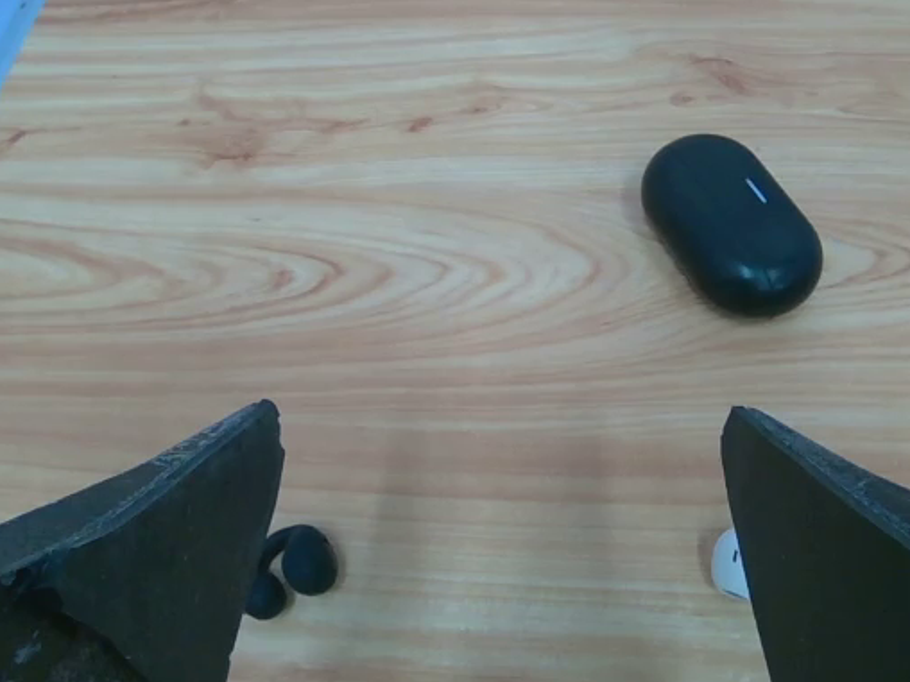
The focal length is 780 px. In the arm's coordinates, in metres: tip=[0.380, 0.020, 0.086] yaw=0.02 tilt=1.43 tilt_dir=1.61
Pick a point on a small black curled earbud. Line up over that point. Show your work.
Small black curled earbud: at (309, 562)
Where the gripper would land: (531, 533)
Offset right in the image ≈ -0.059 m
Offset up in the image ≈ -0.010 m
Image right, in the arm's axes = (cos(yaw), sin(yaw)) = (cos(0.02), sin(0.02)) = (1.000, 0.020)
Image up, in the arm's axes = (-sin(yaw), cos(yaw)) = (-0.020, 1.000)
Move = offset right × image right + offset up × image up = -0.059 × (1.000, 0.020) + (-0.010) × (-0.020, 1.000) = (-0.059, -0.011) m
Goal = tip + move = (0.380, 0.020) + (-0.059, -0.011) = (0.321, 0.009) m
Length of the move = √((-0.059)² + (-0.011)²) = 0.060 m
Lined up before moving (within 0.02 m)? 0.060 ≥ 0.02, so no
